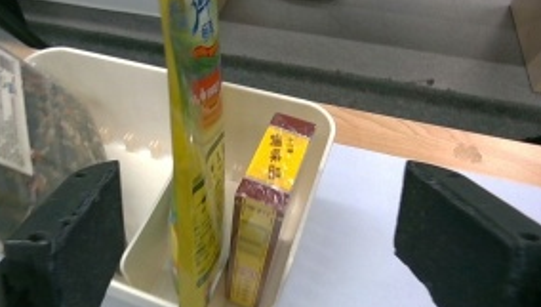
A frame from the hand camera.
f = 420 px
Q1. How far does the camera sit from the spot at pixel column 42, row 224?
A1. 66 mm

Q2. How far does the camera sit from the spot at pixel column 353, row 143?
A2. 409 mm

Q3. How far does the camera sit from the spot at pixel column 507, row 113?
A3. 1333 mm

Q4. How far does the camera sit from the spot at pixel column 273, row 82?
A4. 1383 mm

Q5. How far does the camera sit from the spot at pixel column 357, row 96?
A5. 1355 mm

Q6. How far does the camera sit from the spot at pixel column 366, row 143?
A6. 410 mm

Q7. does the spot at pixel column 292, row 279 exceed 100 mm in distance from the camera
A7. yes

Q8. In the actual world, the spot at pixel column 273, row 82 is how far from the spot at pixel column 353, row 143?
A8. 1002 mm

